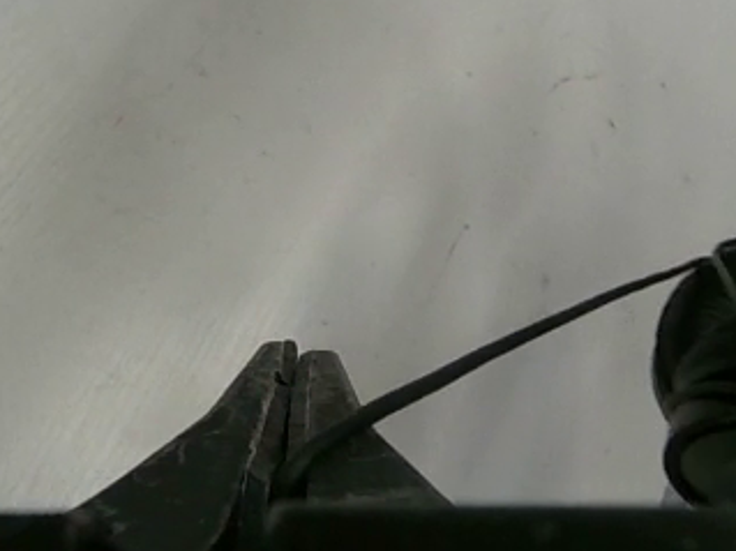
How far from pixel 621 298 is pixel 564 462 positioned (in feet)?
0.288

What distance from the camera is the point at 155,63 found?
0.333 metres

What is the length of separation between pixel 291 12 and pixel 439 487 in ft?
0.662

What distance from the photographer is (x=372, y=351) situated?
1.183ft

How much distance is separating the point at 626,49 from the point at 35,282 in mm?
330

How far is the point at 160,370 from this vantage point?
0.312 metres

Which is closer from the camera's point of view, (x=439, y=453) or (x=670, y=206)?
(x=439, y=453)

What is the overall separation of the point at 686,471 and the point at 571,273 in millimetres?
220

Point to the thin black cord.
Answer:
[531,330]

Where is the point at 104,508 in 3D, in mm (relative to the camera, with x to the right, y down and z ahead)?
(-24, 21, 81)

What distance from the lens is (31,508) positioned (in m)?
0.280

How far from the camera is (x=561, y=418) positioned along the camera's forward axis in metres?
0.407

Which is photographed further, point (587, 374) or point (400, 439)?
point (587, 374)

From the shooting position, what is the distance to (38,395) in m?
0.288

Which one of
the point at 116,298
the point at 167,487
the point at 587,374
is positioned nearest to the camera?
the point at 167,487

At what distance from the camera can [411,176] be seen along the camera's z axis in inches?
15.24

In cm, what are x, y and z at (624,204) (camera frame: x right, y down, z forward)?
(12.7, -3.6, 45.5)

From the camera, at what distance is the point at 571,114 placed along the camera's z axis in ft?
1.465
